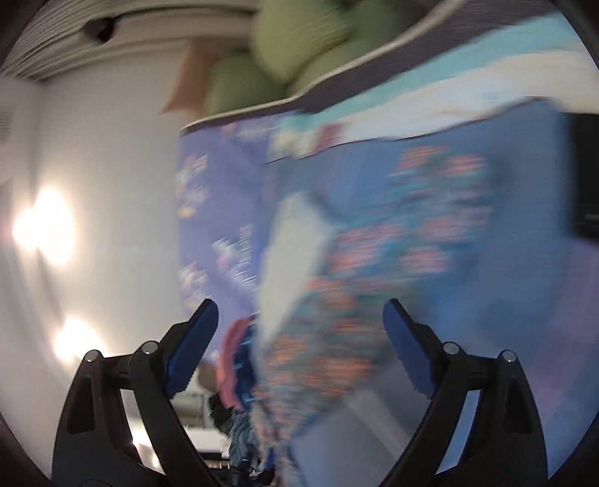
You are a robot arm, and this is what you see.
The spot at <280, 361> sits 26.3 cm from the camera.
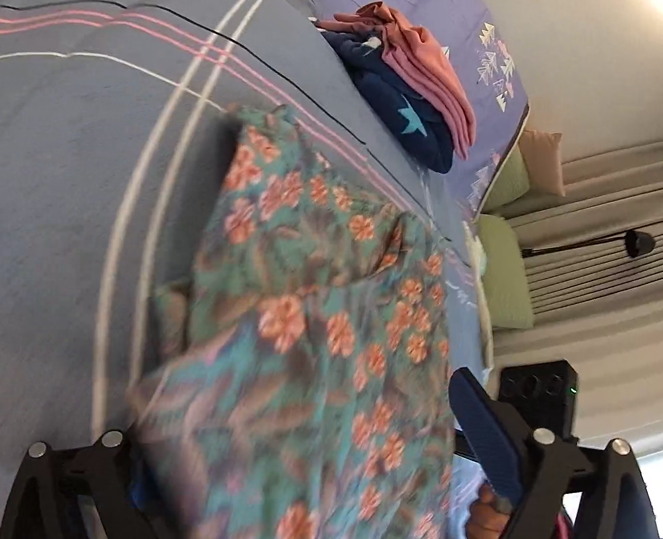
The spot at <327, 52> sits 26.6 cm from the camera.
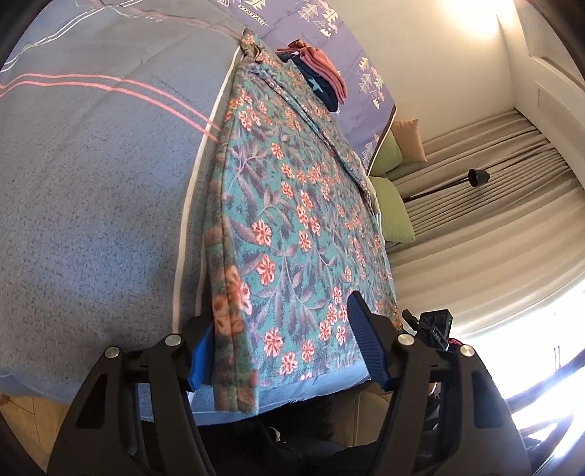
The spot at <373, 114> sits 125.0 cm from the camera.
